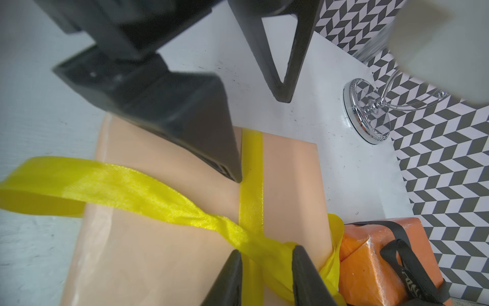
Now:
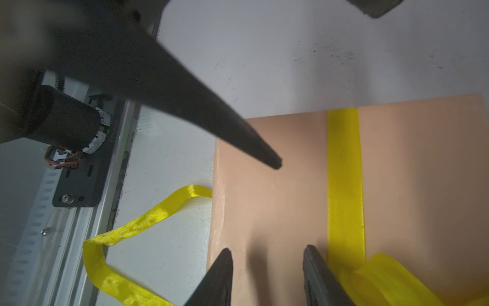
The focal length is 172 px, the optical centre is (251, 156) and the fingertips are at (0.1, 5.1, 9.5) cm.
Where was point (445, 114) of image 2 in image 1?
[305, 154]
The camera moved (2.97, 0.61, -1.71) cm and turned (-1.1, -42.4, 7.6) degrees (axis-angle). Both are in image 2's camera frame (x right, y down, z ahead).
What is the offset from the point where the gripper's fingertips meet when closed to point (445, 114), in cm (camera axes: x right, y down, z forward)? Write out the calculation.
Match in image 1: (305, 154)
Lens distortion: small
With the camera's turn undone = (305, 154) rotated by (1.1, 42.4, -7.6) degrees = (544, 120)
Parallax in x = 544 - 445 = 99 px
Pixels from centre = 544 - 251 = 293 px
Depth = (focal length · move right - pixels from centre · move ahead) / parallax = (172 · 2.97 - 293 · (-1.71)) / 99 = (510.84 - (-501.03)) / 99 = 1011.87 / 99 = 10.2 cm
Right of the camera = (x - centre x) · depth / focal length = (445 - 251) · 10.2 / 172 = 11.5 cm
Down from the camera = (y - centre y) · depth / focal length = (114 - 156) · 10.2 / 172 = -2.5 cm
From the fingertips = (right, down, depth) - fingertips = (11.5, -2.5, 10.2) - (0.1, 5.1, 9.5) = (11.4, -7.6, 0.7) cm
If I closed now, would that point be between the fingertips? no
